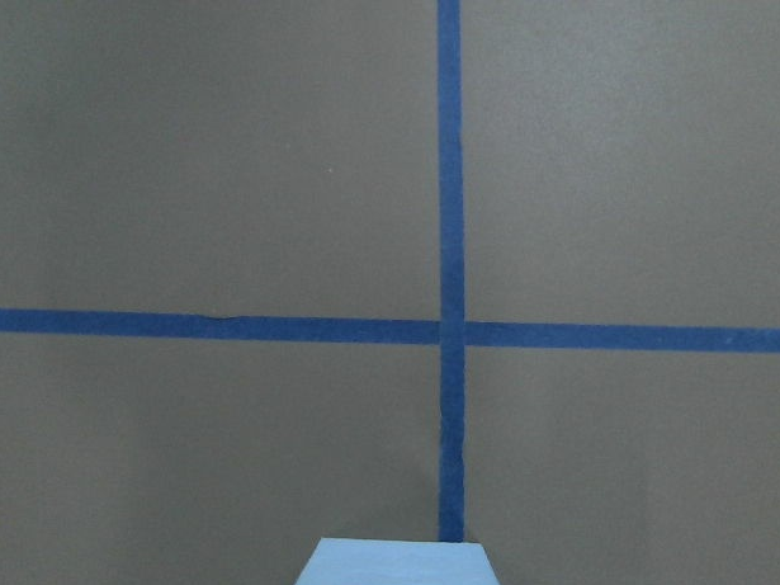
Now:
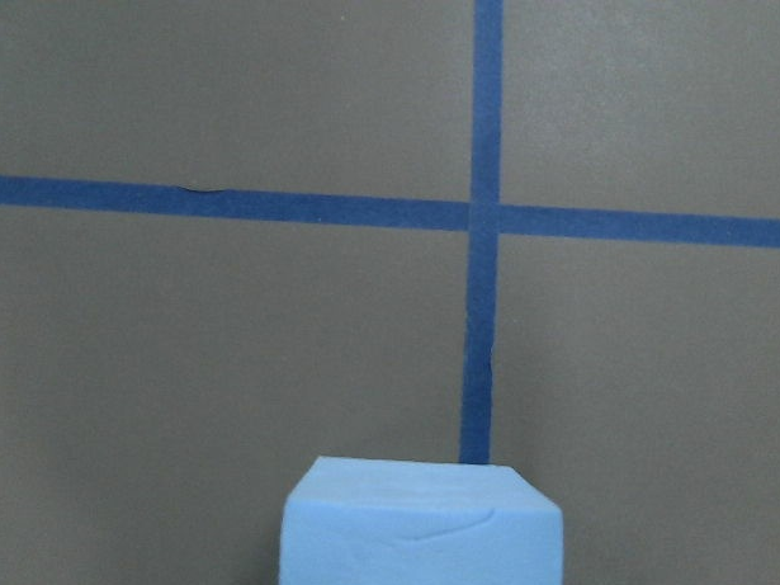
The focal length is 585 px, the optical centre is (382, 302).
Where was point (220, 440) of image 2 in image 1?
[240, 526]
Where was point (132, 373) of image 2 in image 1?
[167, 472]
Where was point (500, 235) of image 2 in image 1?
[466, 347]
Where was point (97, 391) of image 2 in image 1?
[139, 487]
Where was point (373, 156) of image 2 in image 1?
[360, 284]
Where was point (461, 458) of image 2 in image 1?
[440, 537]
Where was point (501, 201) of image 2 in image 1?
[466, 318]
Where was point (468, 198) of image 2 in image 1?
[439, 317]
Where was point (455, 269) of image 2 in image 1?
[430, 377]
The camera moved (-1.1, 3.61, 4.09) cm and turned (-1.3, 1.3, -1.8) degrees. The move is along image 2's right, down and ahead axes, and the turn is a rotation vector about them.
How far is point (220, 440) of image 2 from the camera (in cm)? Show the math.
Same point in image 1: (240, 526)
Lens distortion: small
Without the rotation = (240, 526) rotated by (1.3, -1.3, 1.8) degrees = (220, 507)
Shift in y = 507 - 440 = 67 px
Pixels from centre = 507 - 302 = 205 px
Depth = (focal length * move down - pixels from centre * move ahead) / shift = (585 * 3.61 - 205 * 4.09) / 67 = (2111.85 - 838.45) / 67 = 1273.4 / 67 = 19.0 cm
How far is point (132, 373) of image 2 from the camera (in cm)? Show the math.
Same point in image 1: (167, 472)
Lens distortion: small
Without the rotation = (167, 472) rotated by (1.3, -1.3, 1.8) degrees = (148, 452)
Shift in y = 452 - 373 = 79 px
Pixels from centre = 452 - 302 = 150 px
Depth = (focal length * move down - pixels from centre * move ahead) / shift = (585 * 3.61 - 150 * 4.09) / 79 = (2111.85 - 613.5) / 79 = 1498.35 / 79 = 19.0 cm
